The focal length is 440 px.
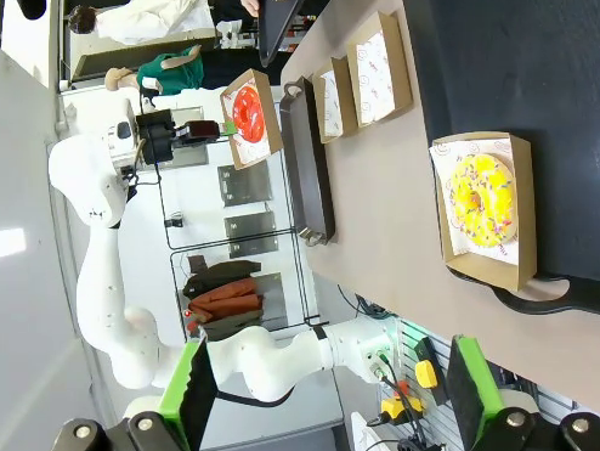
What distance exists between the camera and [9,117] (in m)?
2.926

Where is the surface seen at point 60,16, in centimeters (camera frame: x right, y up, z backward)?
(-263.5, 226.0, -394.3)

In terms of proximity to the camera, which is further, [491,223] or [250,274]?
[250,274]

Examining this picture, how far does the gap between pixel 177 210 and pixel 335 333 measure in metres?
3.419

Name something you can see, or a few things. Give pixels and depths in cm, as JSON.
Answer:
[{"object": "yellow donut", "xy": [480, 198], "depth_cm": 40.1}]

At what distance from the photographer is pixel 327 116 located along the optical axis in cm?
86.3

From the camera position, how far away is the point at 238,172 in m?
4.440

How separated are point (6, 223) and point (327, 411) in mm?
3648

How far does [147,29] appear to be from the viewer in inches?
84.63

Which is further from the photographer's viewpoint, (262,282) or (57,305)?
(262,282)

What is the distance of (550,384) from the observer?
37.3cm

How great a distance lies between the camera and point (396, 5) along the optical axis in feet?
1.802

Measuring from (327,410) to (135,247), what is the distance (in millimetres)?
2646

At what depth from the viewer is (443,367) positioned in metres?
0.879

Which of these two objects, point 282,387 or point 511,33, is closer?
point 511,33

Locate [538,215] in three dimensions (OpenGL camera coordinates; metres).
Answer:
(0.219, 0.009, -0.366)

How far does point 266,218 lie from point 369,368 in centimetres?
344.3

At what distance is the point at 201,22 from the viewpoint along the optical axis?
2248 mm
